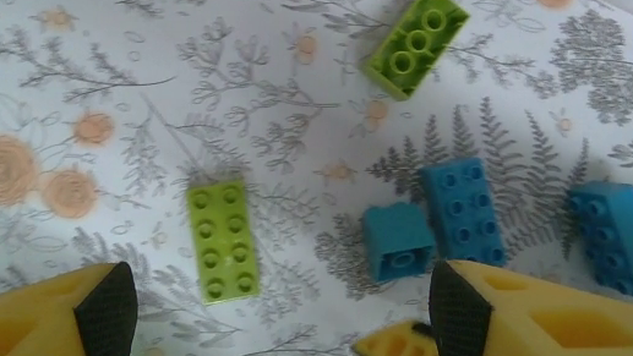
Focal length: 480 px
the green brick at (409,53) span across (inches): 1.2
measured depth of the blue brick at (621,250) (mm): 272
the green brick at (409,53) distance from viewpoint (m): 0.280
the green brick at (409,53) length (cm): 6.7
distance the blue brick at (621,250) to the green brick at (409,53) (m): 0.166
